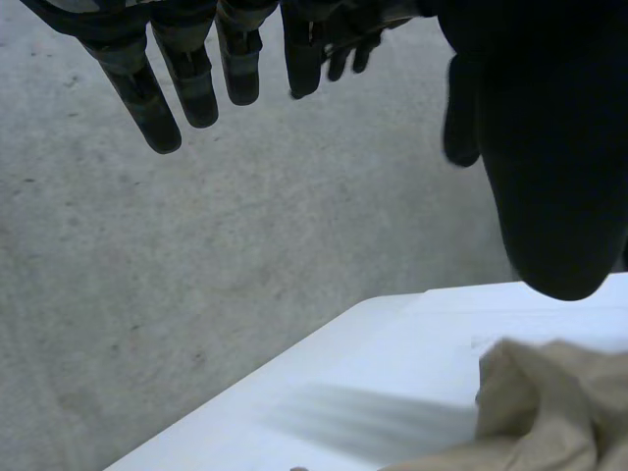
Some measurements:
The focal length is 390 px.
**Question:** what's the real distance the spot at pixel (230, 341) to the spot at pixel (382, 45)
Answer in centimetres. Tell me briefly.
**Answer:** 100cm

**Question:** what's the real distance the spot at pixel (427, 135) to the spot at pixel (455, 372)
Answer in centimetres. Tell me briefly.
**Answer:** 99cm

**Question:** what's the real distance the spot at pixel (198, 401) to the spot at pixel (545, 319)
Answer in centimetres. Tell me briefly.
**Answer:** 55cm

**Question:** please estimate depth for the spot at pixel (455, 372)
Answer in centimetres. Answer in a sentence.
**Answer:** It's 46cm away.

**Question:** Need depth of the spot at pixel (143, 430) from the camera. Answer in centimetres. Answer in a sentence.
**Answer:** That's 59cm.

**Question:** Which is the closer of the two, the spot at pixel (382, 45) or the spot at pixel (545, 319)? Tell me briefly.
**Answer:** Looks like the spot at pixel (545, 319).

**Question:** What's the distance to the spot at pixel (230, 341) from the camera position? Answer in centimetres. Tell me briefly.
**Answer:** 71cm, roughly.

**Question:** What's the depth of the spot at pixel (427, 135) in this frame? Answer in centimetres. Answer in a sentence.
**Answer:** It's about 128cm away.

